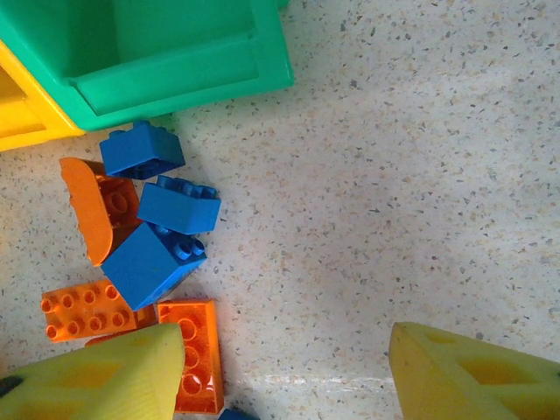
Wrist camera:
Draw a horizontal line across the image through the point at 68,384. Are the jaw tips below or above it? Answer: above
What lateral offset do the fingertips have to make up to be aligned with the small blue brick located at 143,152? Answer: left 0.074 metres
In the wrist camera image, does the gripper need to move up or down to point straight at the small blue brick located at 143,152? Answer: up
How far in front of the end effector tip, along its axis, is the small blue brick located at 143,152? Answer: ~0.104 metres
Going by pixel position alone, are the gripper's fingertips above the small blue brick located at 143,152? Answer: no
